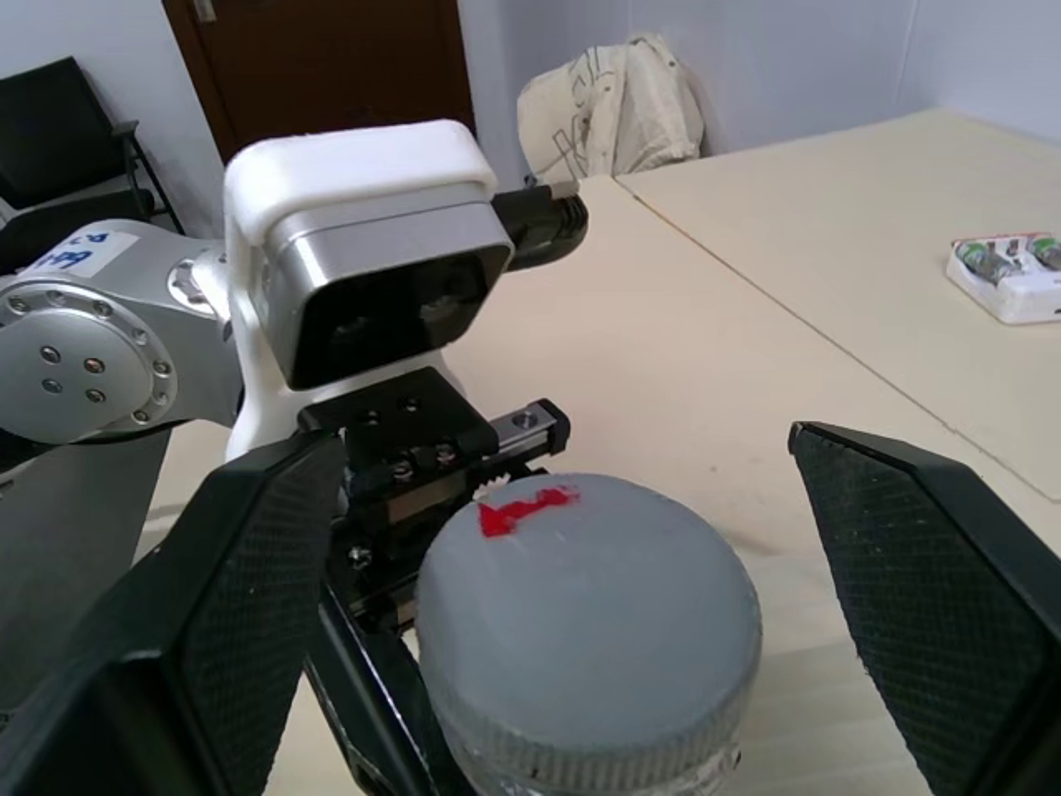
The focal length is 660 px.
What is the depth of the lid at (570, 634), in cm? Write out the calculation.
Actual size ≈ 4.4 cm
Edge pixels: (418, 634), (761, 634)
Size in the image = 761 - 418 = 343 px
Distance from the camera = focal length × actual size / size in the image = 660 × 4.4 / 343 = 8.5 cm
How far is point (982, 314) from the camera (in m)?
0.40
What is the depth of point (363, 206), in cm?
10.4
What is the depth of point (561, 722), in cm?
7.0
